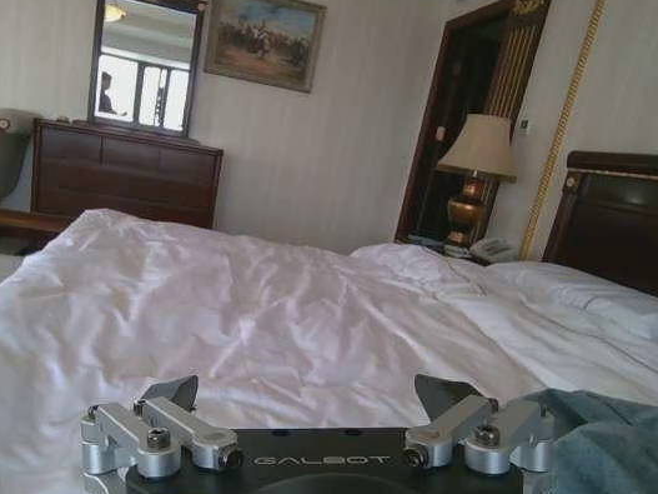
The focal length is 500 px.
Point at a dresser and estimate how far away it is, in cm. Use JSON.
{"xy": [155, 178], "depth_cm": 308.0}
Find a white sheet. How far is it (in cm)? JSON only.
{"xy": [296, 335], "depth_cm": 93.4}
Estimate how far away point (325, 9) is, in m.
3.414
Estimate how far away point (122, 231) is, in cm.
147.5
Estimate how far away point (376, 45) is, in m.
3.552
